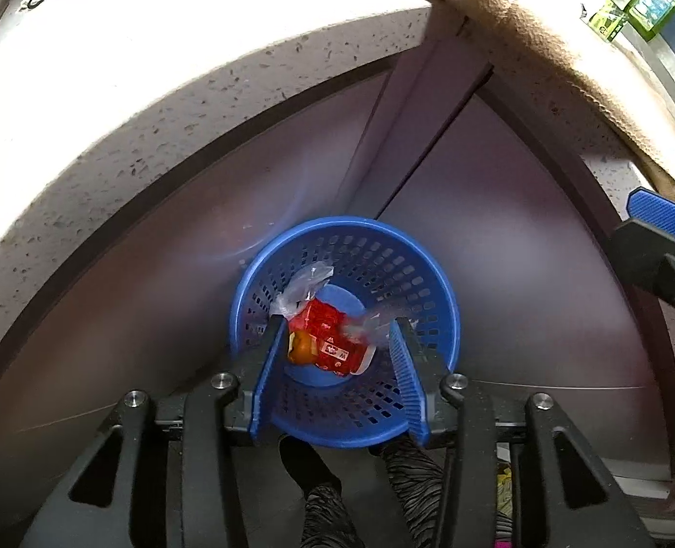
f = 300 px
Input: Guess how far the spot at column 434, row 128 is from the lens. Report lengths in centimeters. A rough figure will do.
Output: It's about 24 centimeters away.
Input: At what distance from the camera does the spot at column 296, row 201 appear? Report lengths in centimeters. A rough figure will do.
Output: Looks like 28 centimeters.
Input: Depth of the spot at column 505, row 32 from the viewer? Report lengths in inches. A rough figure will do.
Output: Close to 3 inches.
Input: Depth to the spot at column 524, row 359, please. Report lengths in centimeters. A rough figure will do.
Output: Close to 35 centimeters.
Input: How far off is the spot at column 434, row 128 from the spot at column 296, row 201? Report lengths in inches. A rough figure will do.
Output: 6 inches or so.
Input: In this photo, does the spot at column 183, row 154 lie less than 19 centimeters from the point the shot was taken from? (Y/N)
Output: Y
